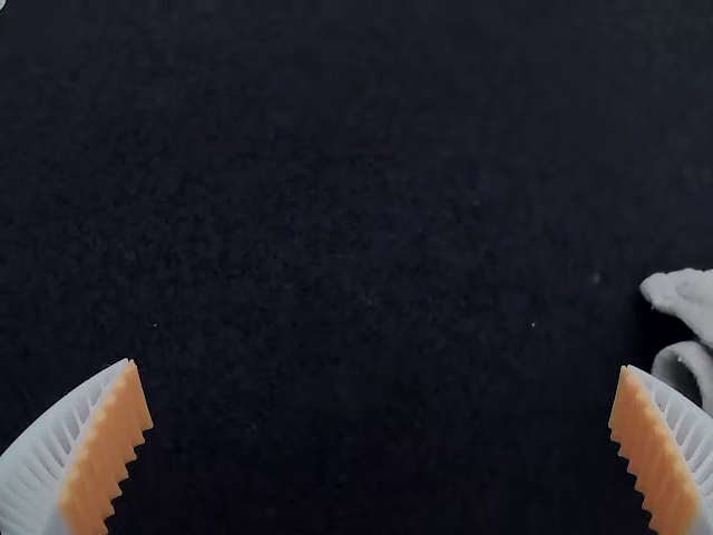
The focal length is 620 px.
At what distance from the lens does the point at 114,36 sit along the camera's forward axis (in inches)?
10.26

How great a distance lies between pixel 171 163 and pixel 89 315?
7.1 centimetres

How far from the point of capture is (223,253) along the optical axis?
0.686ft

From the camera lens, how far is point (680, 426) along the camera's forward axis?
10.4 centimetres

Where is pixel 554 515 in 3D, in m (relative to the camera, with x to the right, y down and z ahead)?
(0.055, 0.076, 0.178)

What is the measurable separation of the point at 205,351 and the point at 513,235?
121mm

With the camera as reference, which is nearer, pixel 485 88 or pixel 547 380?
pixel 547 380

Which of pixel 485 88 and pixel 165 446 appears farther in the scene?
pixel 485 88

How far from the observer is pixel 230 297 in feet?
0.660

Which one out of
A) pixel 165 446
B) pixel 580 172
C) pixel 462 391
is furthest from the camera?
pixel 580 172

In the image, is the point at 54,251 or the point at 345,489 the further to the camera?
the point at 54,251

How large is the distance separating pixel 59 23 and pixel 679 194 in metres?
0.334

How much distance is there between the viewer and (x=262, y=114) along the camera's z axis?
24.3 cm

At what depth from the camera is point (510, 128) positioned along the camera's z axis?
0.853 feet

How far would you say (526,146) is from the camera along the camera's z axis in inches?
10.07

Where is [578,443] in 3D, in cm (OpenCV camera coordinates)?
(6.6, 5.5, 19.2)

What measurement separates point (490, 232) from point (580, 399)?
72 millimetres

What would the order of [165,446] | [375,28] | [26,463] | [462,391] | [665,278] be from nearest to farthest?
[26,463]
[165,446]
[462,391]
[665,278]
[375,28]

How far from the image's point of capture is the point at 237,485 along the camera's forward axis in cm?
17.1

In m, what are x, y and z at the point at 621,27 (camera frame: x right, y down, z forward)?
(0.147, -0.156, 0.326)

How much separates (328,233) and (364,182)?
0.028 m

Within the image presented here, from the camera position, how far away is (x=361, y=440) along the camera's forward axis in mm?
184

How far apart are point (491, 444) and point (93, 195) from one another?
172 mm
